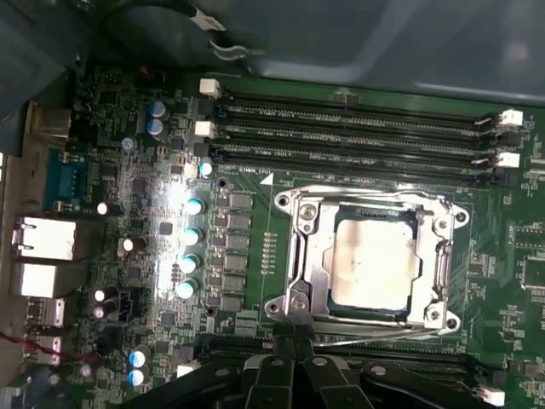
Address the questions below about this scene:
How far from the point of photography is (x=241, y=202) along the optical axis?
0.170m

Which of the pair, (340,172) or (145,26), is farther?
(340,172)

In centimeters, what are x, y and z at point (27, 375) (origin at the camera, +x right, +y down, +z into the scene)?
(-11.6, 7.9, 15.8)

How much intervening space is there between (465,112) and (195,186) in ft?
0.489

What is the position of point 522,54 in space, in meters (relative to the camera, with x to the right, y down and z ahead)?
(0.103, -0.063, 0.137)

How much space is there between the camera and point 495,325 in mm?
180

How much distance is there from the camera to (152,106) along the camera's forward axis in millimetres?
168

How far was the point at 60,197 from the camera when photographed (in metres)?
0.168

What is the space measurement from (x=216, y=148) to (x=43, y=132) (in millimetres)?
77

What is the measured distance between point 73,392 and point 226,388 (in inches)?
4.78

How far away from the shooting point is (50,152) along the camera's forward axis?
0.532 ft

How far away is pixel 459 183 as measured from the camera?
0.179 meters

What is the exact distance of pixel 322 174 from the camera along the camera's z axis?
17.8 cm

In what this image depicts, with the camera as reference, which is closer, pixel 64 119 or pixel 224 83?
pixel 64 119

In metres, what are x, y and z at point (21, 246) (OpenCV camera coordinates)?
(-0.108, 0.016, 0.143)

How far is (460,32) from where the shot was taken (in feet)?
0.412

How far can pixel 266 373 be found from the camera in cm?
10.4

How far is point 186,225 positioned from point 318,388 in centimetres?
10.7

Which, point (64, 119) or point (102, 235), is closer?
point (64, 119)

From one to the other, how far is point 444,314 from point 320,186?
93mm
